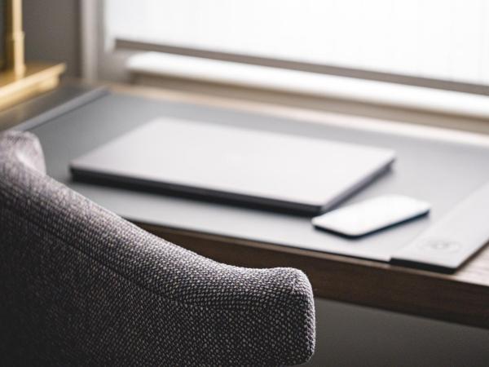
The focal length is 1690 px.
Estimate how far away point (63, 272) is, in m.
1.506
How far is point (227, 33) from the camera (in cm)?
239.9
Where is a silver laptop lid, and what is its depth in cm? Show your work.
Location: (236, 165)
Opposite edges: (75, 160), (383, 170)
Apparent span = sqrt((383 - 75)^2 + (170 - 160)^2) = 308 px
True span ≈ 36.5 cm
Distance = focal length * true span / apparent span = 1690 * 36.5 / 308 = 200.3 cm
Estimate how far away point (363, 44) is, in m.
2.309
